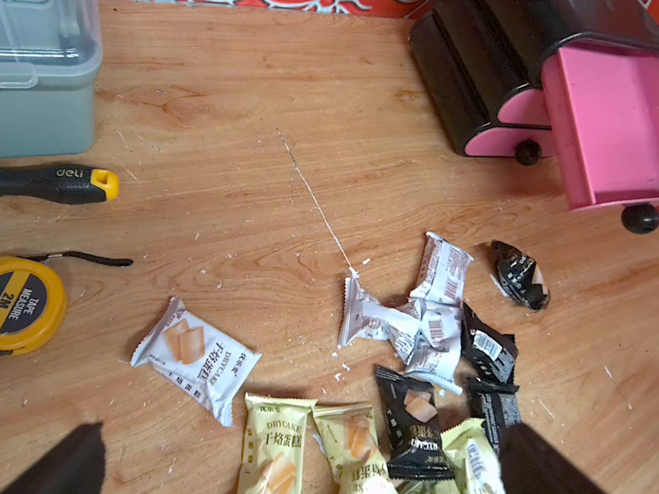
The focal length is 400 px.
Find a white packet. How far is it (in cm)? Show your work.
Pixel: (205, 361)
Endpoints: (152, 329), (240, 387)
Size in the image = sqrt((240 - 152)^2 + (387 - 329)^2) = 105 px
Real size: about 7.6 cm
Distance = focal length * real size / size in the image = 400 * 7.6 / 105 = 29.0 cm
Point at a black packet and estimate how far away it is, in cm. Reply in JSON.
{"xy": [417, 460], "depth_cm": 30.0}
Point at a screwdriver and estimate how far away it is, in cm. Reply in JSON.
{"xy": [73, 184], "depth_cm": 32.1}
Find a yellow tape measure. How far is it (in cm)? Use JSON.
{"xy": [9, 313], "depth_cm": 26.9}
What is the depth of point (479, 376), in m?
0.376
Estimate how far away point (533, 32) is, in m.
0.413
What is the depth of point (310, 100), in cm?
48.5
